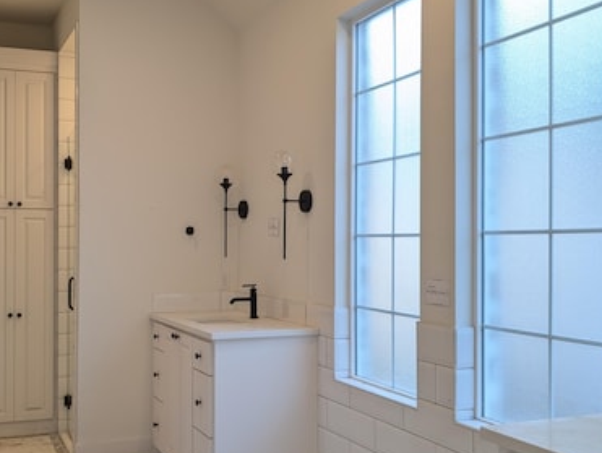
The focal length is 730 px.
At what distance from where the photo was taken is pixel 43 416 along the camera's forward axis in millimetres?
4809

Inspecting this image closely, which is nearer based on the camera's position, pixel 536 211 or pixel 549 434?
pixel 549 434

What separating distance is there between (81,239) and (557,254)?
2.73m

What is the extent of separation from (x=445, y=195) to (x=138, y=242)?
2187 millimetres

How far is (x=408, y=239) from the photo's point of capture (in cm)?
303

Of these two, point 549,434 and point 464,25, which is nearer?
point 549,434

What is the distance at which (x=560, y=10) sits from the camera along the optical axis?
2.37 m

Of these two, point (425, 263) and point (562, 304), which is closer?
point (562, 304)

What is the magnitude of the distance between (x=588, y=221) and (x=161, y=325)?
253 cm

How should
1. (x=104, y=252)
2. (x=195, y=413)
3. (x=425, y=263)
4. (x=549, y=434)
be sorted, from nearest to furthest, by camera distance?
(x=549, y=434) < (x=425, y=263) < (x=195, y=413) < (x=104, y=252)

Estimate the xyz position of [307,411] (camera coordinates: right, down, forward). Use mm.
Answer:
(29, 892, 3495)

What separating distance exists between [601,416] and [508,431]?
0.28m

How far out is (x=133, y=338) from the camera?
13.9ft

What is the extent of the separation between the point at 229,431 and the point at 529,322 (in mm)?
1514

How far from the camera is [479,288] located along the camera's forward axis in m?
2.63

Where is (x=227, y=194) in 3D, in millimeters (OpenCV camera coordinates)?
(-455, -200, 4493)

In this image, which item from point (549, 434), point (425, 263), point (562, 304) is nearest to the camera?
point (549, 434)

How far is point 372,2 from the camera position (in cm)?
320

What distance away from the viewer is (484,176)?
8.74ft

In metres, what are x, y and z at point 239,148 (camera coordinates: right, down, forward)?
(-0.38, -0.48, 4.49)

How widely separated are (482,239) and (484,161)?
28cm

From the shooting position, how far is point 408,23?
3080mm

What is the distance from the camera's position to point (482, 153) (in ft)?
8.75
